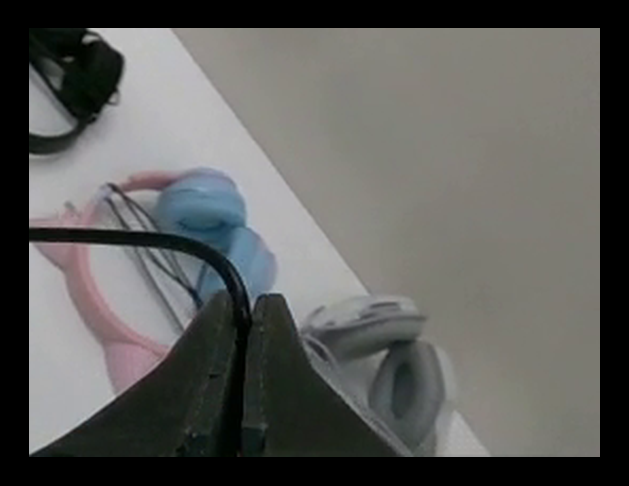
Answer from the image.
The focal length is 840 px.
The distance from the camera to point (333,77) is 36.0 inches.
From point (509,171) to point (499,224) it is 2.4 inches.
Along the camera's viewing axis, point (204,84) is 38.2 inches out.
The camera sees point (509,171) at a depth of 34.3 inches.
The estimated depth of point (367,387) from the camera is 35.9 inches.
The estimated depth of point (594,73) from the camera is 31.3 inches.
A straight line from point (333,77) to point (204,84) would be 6.3 inches long.
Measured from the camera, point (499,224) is 35.4 inches away.
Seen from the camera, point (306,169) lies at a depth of 38.4 inches.
